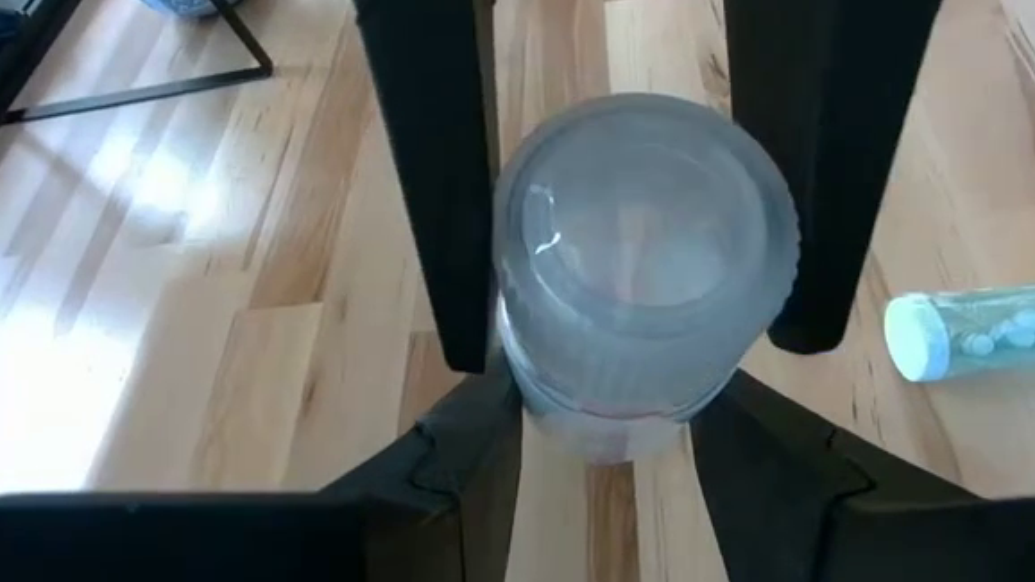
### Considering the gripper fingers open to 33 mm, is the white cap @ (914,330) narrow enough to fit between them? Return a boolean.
True

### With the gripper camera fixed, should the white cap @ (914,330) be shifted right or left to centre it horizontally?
Left

